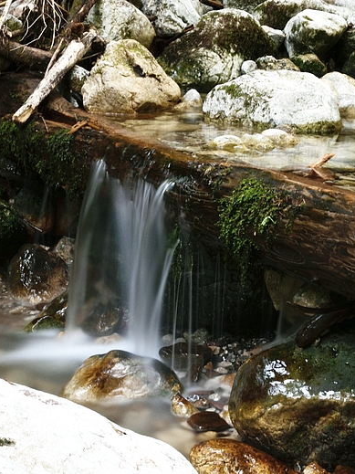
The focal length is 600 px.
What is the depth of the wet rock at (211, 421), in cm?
444.1
